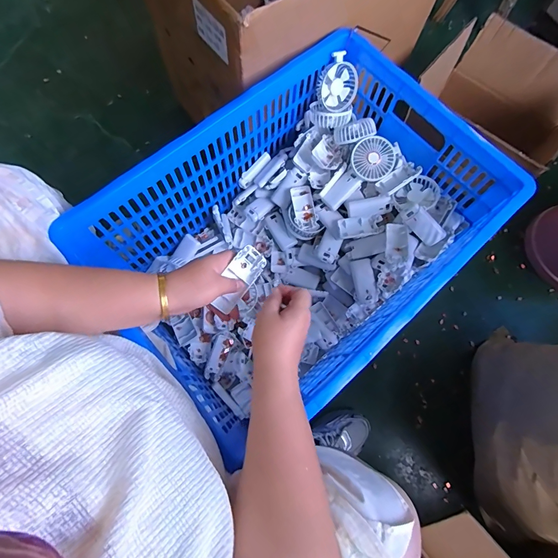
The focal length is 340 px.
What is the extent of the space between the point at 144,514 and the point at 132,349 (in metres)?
0.252

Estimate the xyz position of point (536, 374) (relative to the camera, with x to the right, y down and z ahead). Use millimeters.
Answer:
(478, 177, 635)

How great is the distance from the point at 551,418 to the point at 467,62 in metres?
0.873

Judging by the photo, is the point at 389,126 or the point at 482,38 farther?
the point at 482,38

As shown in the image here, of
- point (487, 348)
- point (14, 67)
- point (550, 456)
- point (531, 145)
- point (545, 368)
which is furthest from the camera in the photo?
point (14, 67)

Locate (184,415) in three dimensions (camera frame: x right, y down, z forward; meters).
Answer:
(-0.111, 0.161, 0.405)

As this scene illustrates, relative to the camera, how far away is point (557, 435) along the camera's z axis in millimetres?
507

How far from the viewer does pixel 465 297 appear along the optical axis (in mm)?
888

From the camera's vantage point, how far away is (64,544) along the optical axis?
8.37 inches

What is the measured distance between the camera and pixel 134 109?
1027 mm

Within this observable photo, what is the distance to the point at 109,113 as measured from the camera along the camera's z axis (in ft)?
3.321

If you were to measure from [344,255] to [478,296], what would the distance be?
41.9 cm

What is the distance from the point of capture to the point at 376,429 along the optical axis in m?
0.801

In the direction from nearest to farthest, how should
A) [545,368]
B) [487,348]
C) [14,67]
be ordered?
[545,368], [487,348], [14,67]

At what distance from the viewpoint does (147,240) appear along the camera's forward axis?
0.708 m

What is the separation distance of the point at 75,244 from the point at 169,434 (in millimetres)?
386

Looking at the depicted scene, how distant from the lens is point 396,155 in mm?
689

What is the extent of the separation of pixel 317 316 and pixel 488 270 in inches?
19.55

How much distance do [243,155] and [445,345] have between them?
0.655m

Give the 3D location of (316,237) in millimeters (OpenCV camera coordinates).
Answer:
(83, -93, 764)

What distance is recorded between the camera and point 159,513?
24.8cm

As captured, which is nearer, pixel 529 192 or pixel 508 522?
pixel 529 192

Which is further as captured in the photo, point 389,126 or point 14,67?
point 14,67
